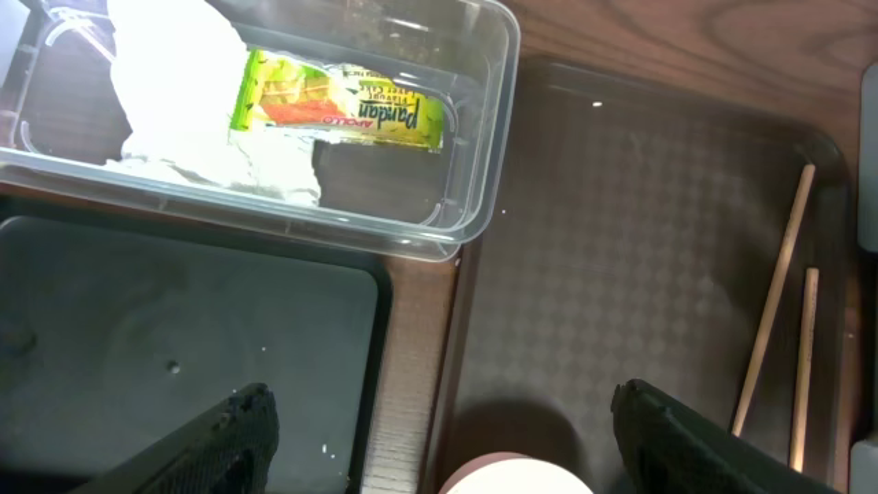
Operator: Say whether the black tray @ (618, 268) is less than 4 in from the pincer tips. (Y/N)
Robot: N
